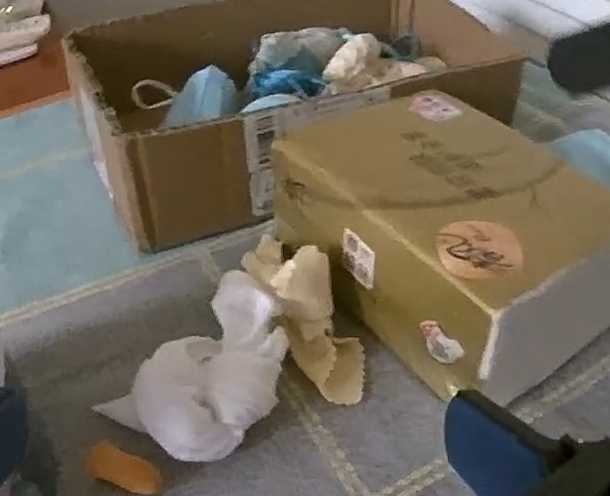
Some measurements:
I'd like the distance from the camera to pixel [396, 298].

24.6cm

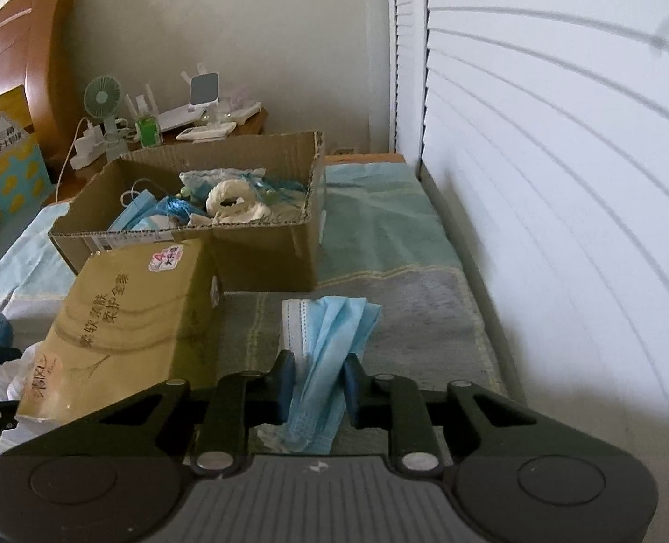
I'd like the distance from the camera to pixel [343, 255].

27.0cm

